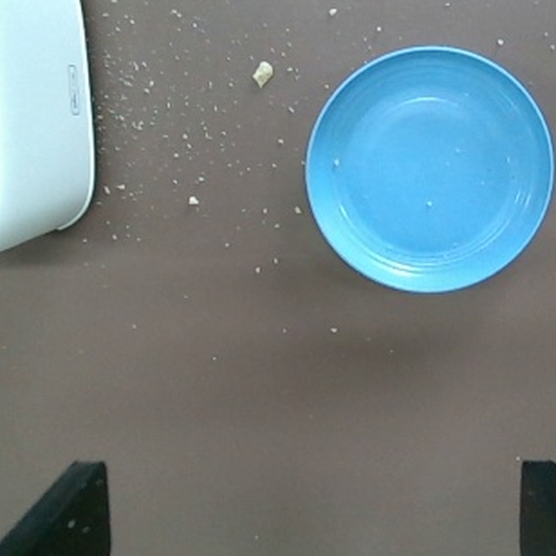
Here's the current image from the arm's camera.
> If I flick the empty blue plate @ [428, 168] sideways toward whichever left-or-right border of the image is farthest, does it go left or right?
[a] left
[b] right
a
> Suppose two grippers wait at opposite side edges of the image. Which one, right or left, has the longer reach to the empty blue plate @ [428, 168]?
[a] right
[b] left
b
> To slide the toaster to the nearest side edge of the photo, which way should it move, left or right?
[a] left
[b] right
a
